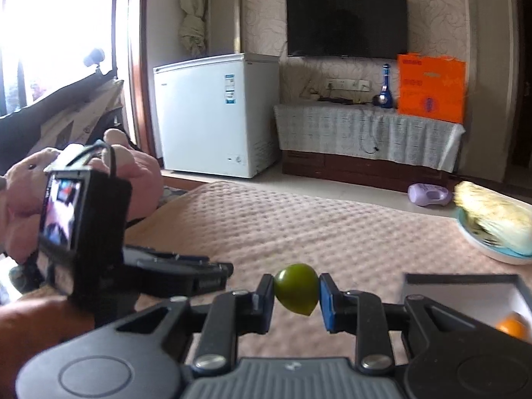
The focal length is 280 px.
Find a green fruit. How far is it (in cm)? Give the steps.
Position in the image: (297, 283)
Opposite edges: (296, 263), (296, 313)
Apparent size = 313 - 263 = 50 px
Physical size ≈ 2.4 cm
Depth = focal length × physical size / apparent size = 280 × 2.4 / 50 = 13.4 cm
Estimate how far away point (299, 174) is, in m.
2.012
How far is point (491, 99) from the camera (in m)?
1.546
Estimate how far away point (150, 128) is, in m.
2.104
